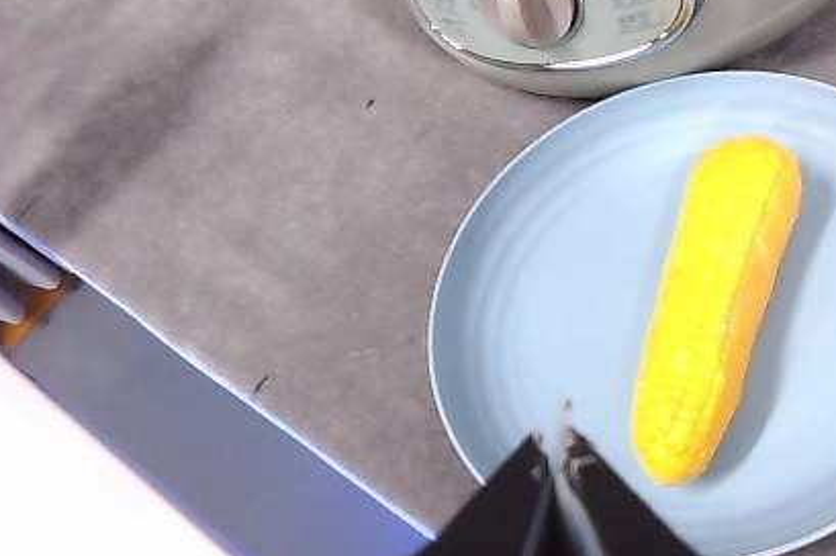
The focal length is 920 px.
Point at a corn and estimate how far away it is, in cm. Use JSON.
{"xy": [736, 217], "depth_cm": 32.2}
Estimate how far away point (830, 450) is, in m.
0.306
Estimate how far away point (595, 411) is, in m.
0.340
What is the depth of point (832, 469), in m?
0.301
